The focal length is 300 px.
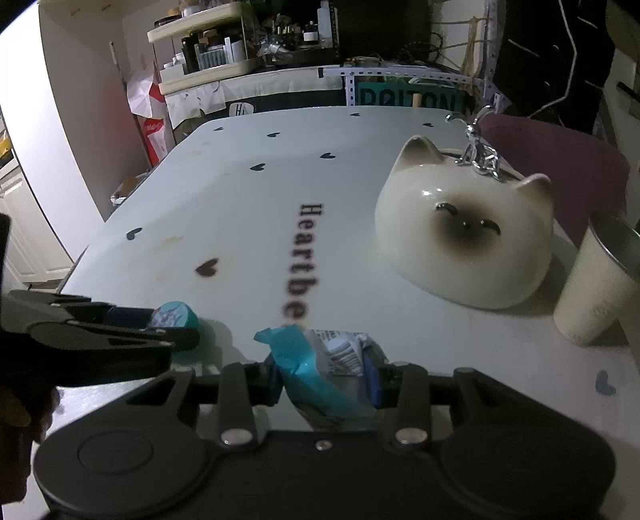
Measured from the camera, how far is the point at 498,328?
22.5cm

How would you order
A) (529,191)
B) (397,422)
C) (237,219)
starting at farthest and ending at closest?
(237,219) > (529,191) > (397,422)

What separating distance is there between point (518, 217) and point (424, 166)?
0.280 feet

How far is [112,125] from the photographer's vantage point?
93.0 cm

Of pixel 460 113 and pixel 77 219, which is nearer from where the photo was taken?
pixel 460 113

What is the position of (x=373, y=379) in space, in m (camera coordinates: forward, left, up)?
(0.099, -0.016, -0.035)

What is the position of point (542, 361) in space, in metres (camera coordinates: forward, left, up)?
(0.196, -0.182, -0.071)

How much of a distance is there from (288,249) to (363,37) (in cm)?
93.3

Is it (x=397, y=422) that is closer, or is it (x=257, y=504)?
(x=257, y=504)

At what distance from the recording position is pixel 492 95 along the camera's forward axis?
0.649m

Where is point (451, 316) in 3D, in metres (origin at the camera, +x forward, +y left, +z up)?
(0.238, -0.106, -0.032)

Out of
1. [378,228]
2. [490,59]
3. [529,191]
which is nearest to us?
[529,191]

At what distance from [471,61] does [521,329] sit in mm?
822

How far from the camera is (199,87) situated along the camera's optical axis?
2.439ft

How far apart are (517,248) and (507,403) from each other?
0.541 ft

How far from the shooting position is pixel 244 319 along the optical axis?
250 mm

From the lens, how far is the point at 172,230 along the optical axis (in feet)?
1.158

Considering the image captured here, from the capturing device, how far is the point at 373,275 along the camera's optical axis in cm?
27.6

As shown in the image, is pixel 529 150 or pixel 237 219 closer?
pixel 237 219

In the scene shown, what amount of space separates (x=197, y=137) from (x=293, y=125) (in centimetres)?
24.3

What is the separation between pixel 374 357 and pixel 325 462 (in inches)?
2.42

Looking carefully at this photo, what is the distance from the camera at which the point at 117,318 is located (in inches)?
7.72

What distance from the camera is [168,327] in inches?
7.65
